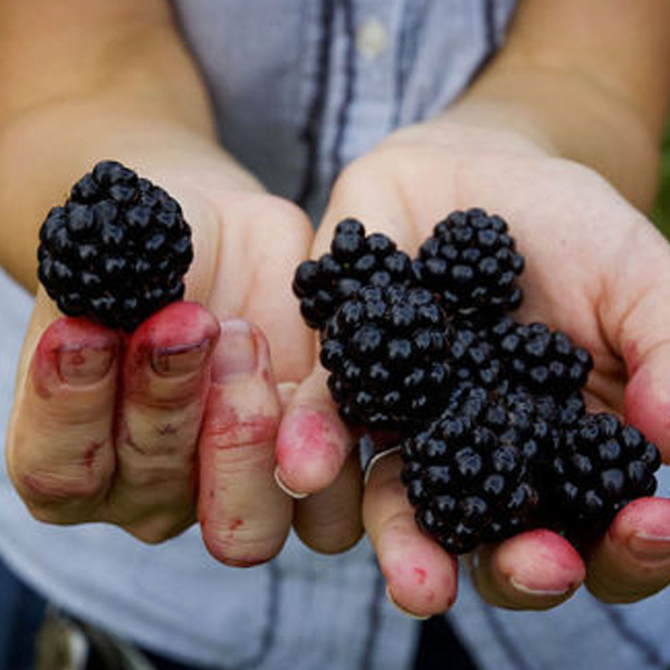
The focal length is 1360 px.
Q: What's the blackberry near (114, 248)'s width?
A: Approximately 2.5 centimetres
Q: How long is the cluster of blackberries near (470, 383), as best you can tell?
A: Approximately 6.9 centimetres
Q: What's the camera depth reading for the blackberry near (114, 248)?
A: Approximately 21.9 centimetres
